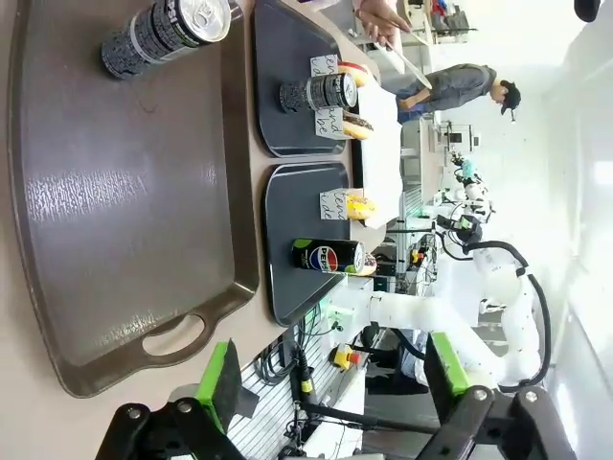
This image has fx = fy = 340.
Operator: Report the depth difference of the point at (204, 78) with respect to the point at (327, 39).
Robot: -0.275 metres
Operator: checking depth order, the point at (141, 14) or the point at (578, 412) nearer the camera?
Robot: the point at (141, 14)
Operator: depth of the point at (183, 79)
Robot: 0.323 metres
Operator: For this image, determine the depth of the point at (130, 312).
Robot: 0.294 metres
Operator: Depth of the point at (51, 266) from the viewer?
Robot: 0.217 metres
